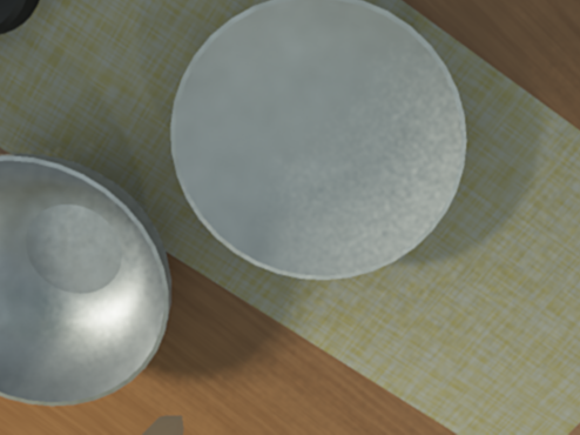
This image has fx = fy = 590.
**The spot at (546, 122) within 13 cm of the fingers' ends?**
Nope.

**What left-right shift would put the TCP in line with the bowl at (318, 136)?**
Left 2.9 cm.

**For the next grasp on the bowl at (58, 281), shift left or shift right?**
Left.

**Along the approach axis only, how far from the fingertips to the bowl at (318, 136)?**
29.2 cm.

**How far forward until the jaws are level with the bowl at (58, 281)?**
30.0 cm.

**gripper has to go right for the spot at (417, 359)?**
Yep.

